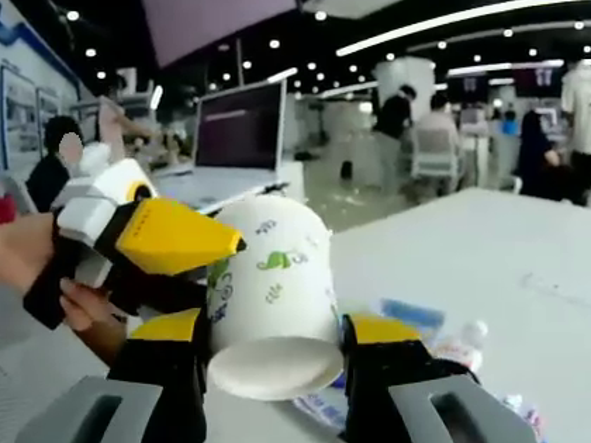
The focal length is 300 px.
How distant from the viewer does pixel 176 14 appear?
2.109 ft

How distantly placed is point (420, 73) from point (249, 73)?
317.5 centimetres

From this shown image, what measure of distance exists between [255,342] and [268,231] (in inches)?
1.77

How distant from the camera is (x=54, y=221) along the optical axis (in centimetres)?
14.8

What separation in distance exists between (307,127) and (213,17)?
4.72m

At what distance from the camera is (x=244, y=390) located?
103mm

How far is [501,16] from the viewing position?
10.084 feet

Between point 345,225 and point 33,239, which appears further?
point 345,225

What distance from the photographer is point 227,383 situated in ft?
0.33

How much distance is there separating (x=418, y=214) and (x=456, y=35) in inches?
202.53

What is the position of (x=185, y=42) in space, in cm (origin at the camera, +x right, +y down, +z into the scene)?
(-30.4, -49.1, 68.0)

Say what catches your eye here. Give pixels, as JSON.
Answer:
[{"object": "table", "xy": [549, 303]}]

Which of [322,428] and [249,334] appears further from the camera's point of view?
[322,428]

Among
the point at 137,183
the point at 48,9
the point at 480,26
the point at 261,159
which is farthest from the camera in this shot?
the point at 480,26

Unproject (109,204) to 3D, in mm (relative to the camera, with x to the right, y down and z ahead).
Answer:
(-88, -6, 122)

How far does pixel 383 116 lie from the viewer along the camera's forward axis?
3.42 meters

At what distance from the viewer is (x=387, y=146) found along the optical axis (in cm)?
360.1

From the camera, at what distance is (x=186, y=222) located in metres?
0.10
